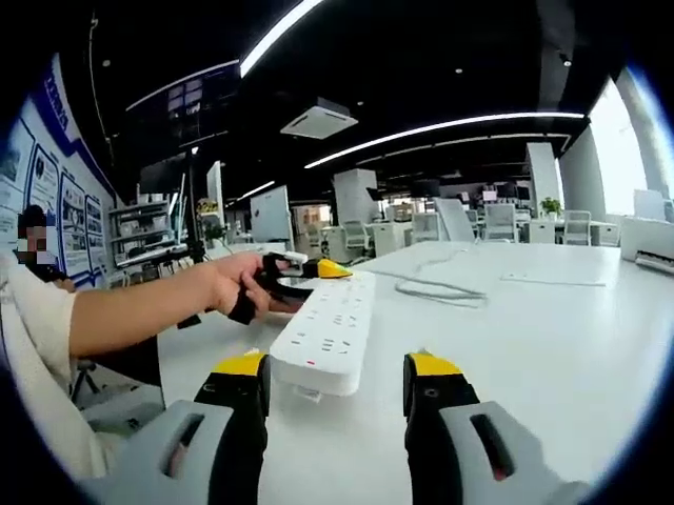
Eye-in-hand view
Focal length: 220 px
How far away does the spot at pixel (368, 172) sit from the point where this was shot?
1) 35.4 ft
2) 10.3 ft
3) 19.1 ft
3) 19.1 ft
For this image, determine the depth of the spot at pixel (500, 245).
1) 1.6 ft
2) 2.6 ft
2) 2.6 ft
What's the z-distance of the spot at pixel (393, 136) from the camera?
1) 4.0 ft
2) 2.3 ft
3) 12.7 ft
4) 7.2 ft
3) 12.7 ft
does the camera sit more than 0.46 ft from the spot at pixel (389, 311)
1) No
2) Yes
2) Yes
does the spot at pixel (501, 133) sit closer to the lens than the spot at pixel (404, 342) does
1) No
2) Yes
1) No
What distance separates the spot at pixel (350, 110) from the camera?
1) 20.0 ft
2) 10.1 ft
2) 10.1 ft
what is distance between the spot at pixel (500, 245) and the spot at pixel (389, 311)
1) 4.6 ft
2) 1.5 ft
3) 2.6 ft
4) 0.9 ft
3) 2.6 ft
